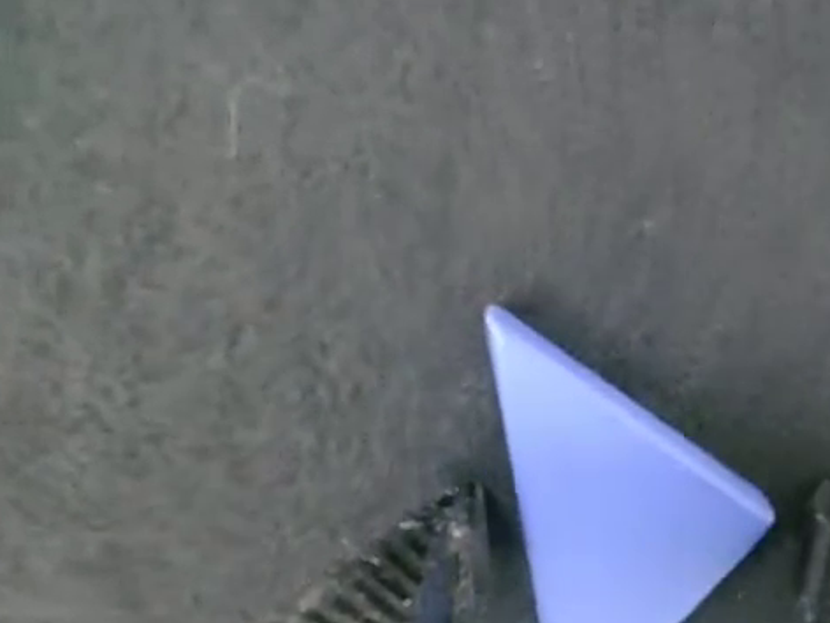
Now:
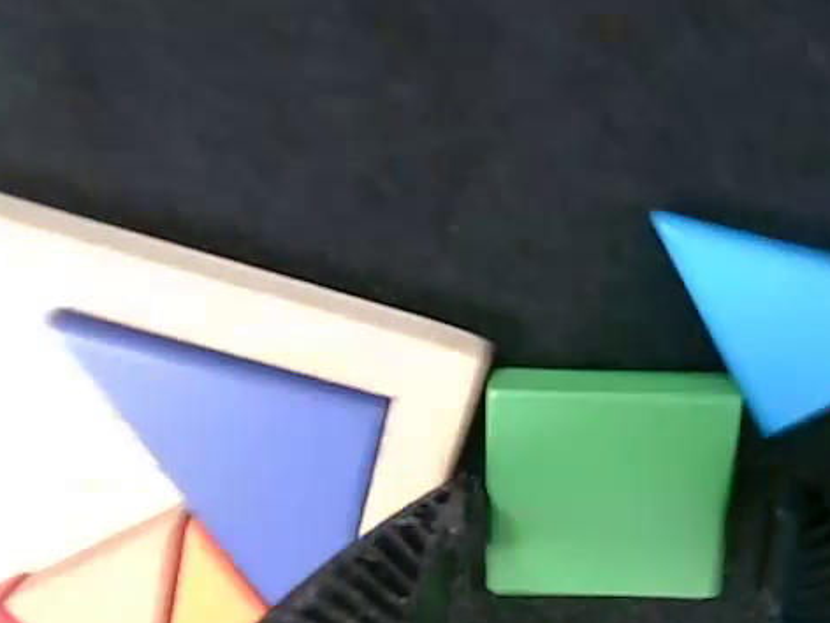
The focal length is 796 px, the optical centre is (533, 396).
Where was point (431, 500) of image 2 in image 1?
on the gripper
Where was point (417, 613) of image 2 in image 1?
on the gripper
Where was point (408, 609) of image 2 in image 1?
on the gripper
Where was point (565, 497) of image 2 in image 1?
out of view
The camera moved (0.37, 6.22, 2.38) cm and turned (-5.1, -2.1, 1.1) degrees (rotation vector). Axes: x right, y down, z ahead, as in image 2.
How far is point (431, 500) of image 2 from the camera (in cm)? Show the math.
Same point in image 1: it moves with the camera, so can't triangulate
Depth ~ 11.4 cm
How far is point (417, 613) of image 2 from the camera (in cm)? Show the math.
Same point in image 1: it moves with the camera, so can't triangulate
Depth ~ 10.0 cm
